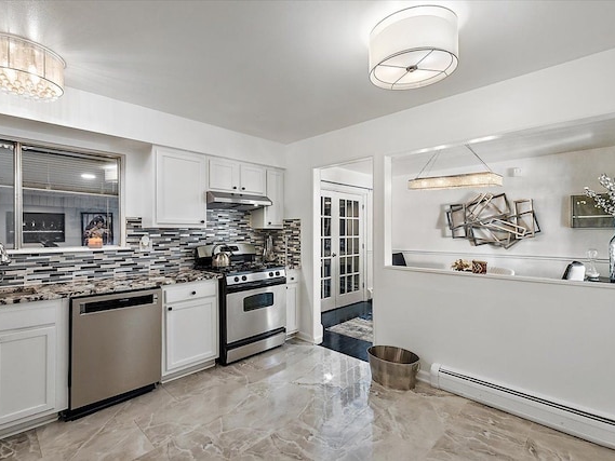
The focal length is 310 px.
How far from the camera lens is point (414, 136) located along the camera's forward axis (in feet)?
9.57

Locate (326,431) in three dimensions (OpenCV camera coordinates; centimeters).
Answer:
(13, 134, 211)

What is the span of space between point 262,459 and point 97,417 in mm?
1313

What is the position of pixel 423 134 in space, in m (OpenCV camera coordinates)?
(1.03, -0.86, 2.85)

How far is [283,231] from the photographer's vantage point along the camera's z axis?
13.6 feet

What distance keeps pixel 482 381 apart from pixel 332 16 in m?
2.75

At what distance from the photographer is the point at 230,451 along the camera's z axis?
1.89 metres

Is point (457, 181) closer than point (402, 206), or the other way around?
point (457, 181)

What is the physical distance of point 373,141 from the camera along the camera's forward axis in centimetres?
322

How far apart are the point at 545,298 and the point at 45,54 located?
3.65 metres

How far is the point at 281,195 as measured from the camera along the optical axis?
13.4ft

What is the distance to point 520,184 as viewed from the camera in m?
4.56

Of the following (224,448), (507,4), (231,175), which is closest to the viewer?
(507,4)

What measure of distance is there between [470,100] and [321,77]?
124 cm

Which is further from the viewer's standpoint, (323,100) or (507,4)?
(323,100)

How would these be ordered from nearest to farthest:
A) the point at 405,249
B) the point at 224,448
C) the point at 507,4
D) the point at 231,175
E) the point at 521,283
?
the point at 507,4 → the point at 224,448 → the point at 521,283 → the point at 231,175 → the point at 405,249

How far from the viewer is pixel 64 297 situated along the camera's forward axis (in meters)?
2.17

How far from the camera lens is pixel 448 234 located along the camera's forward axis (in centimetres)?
526

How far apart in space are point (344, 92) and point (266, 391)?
8.43 feet

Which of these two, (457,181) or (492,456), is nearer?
(492,456)

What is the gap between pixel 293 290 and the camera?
152 inches

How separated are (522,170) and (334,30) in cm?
396

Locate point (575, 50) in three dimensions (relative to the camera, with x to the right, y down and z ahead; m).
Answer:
(1.68, -1.14, 2.04)
